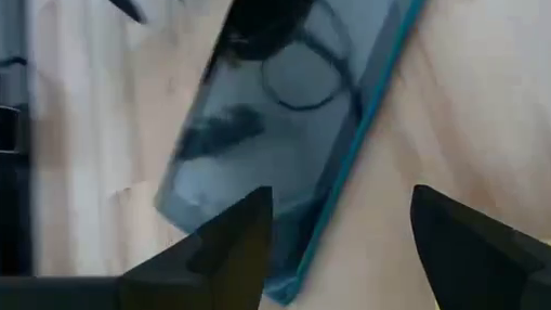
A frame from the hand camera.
The sideways and vertical offset from the gripper's axis to the tablet at <329, 1> is zero centimetres to the left and six centimetres up.
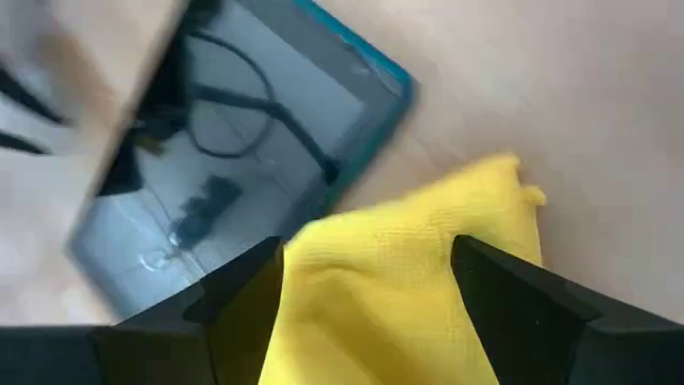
The sideways and vertical offset from the gripper's axis to the yellow cloth at <374, 327> is zero centimetres to the right and three centimetres down.
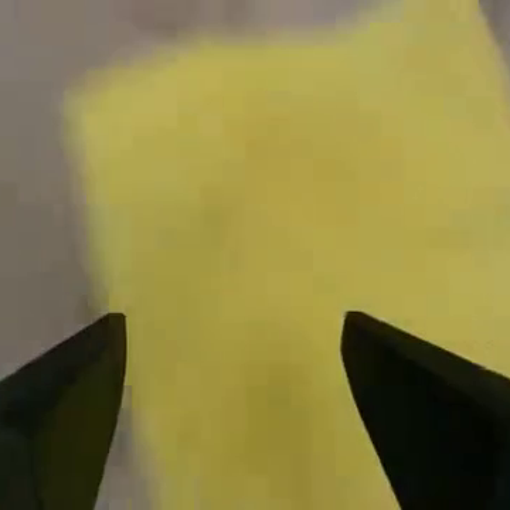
The sideways and vertical offset from the gripper's axis to the yellow microfiber cloth at <310, 163> is three centimetres to the right and three centimetres up.
